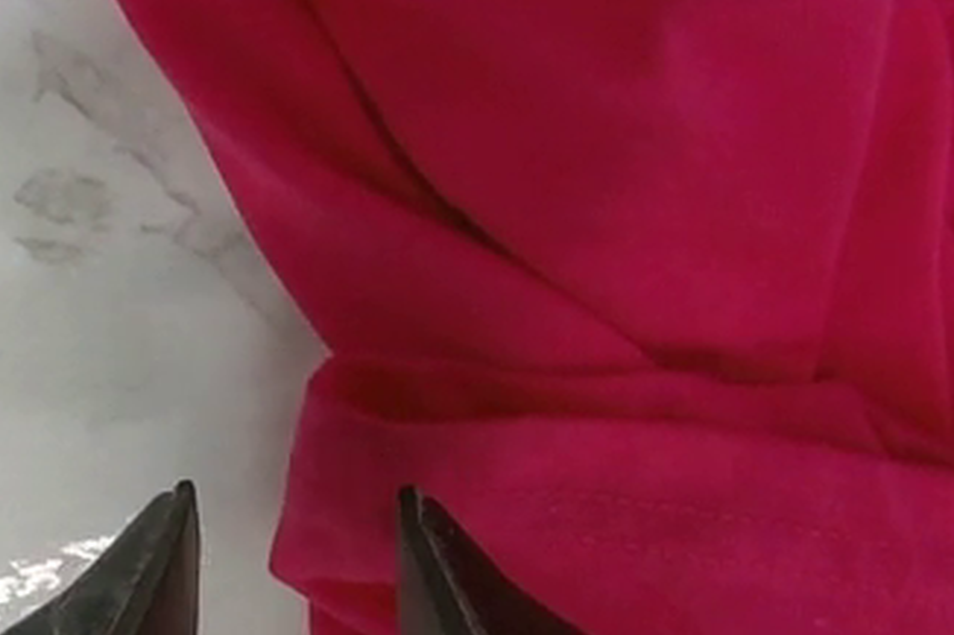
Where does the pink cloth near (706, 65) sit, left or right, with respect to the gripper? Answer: right
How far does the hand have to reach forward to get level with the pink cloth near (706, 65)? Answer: approximately 32 mm
